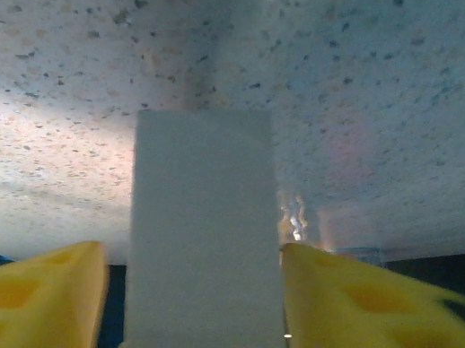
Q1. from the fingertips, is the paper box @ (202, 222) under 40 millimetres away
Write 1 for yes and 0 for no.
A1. 1

